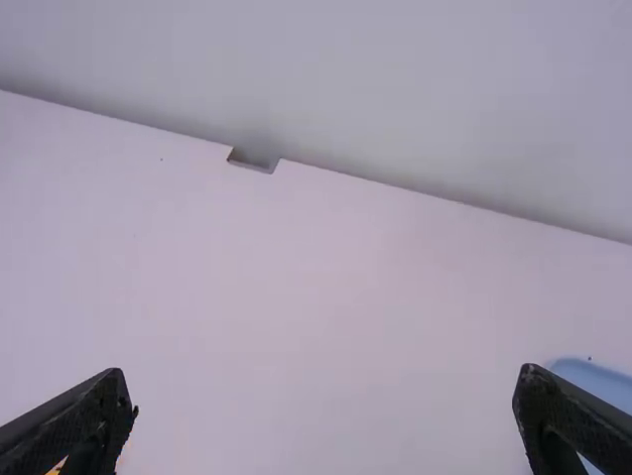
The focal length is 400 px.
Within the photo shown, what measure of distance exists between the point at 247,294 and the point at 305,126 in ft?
0.752

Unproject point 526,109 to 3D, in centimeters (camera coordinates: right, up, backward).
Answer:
(21.8, 13.2, -40.5)

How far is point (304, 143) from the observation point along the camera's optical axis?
0.524 m

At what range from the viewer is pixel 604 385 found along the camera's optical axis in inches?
14.15

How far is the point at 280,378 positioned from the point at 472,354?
184mm

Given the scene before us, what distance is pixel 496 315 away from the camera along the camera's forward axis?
0.401 m

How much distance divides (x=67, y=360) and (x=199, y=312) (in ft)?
0.400

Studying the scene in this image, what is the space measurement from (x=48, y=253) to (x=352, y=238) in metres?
0.329

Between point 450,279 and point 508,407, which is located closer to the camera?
point 508,407

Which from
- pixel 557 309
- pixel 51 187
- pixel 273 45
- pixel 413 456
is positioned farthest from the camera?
pixel 51 187

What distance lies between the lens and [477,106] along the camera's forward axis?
41.8 cm

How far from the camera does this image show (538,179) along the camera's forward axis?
18.10 inches

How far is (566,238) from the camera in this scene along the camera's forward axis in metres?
0.464

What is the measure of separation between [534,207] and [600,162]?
8.7 cm

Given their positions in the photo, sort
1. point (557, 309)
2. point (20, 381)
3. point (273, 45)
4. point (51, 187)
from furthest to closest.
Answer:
point (51, 187) → point (273, 45) → point (557, 309) → point (20, 381)

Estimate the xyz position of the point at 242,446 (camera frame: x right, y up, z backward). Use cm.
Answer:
(-6.1, -17.2, -32.1)

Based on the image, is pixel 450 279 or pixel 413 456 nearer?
pixel 413 456

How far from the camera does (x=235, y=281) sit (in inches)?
16.20

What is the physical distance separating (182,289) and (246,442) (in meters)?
0.161

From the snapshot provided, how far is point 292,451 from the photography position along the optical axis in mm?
321

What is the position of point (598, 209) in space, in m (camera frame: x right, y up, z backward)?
(0.337, 0.034, -0.465)

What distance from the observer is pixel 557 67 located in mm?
367
